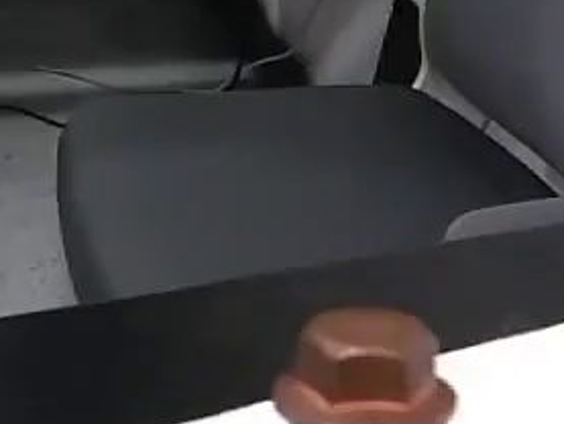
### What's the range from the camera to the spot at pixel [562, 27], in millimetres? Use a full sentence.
The z-distance from the camera to the spot at pixel [562, 27] is 888 millimetres.

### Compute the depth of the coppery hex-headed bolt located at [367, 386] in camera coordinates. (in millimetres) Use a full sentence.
Relative to the camera, the coppery hex-headed bolt located at [367, 386] sits at a depth of 105 millimetres.

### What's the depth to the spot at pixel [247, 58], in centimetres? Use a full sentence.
Along the camera's viewing axis, the spot at pixel [247, 58] is 189.4 centimetres out.

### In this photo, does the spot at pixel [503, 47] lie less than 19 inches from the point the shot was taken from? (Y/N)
N

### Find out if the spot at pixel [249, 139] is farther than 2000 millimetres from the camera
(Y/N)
N

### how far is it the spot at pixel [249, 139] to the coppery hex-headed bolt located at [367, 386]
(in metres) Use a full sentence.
The coppery hex-headed bolt located at [367, 386] lies at a distance from the spot at pixel [249, 139] of about 0.909 metres.

